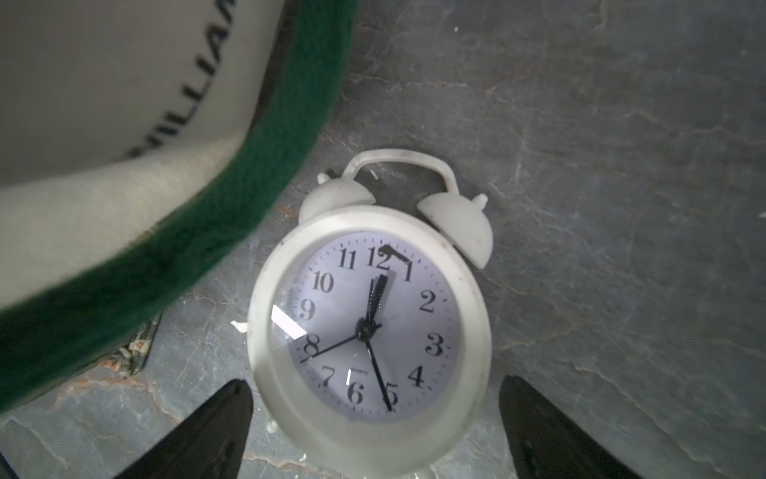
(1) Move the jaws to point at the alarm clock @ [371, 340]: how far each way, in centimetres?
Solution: left: 0.2 cm, then up: 1.3 cm
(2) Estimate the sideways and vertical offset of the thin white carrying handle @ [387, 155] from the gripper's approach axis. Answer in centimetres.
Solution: right: 0.5 cm, then up: 6.4 cm
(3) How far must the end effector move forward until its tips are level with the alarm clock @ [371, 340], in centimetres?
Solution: about 1.0 cm
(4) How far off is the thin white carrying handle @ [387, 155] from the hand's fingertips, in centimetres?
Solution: about 9.3 cm
